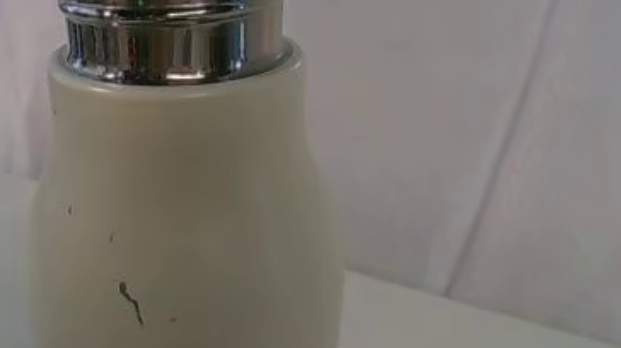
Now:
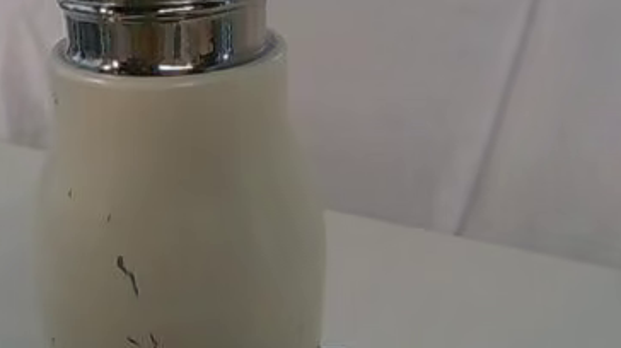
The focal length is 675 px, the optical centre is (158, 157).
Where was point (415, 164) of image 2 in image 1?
[411, 226]
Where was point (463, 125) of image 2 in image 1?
[457, 194]
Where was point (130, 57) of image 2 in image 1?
moved
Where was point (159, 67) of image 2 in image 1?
moved
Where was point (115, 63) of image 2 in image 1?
moved
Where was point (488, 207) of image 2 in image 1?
[477, 271]
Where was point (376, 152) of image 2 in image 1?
[375, 213]
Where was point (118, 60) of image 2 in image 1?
moved
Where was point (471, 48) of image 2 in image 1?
[467, 125]
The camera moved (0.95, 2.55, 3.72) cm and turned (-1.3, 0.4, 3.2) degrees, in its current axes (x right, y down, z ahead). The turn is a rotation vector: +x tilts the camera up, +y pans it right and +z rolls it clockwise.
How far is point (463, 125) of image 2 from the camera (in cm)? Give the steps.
In image 1: (457, 194)
Lens distortion: small
Corrected for the turn = (457, 194) rotated by (1.3, -0.4, -3.2) degrees = (452, 162)
Shift in y = 162 - 125 = 37 px
Pixels from centre = 162 - 157 = 5 px
Depth = (focal length * move down - pixels from centre * move ahead) / shift = (675 * 2.55 - 5 * 3.72) / 37 = (1721.25 - 18.6) / 37 = 1702.65 / 37 = 46.0 cm
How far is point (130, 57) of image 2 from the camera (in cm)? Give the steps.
In image 1: it moved, so can't triangulate
Estimated depth ~ 11.6 cm
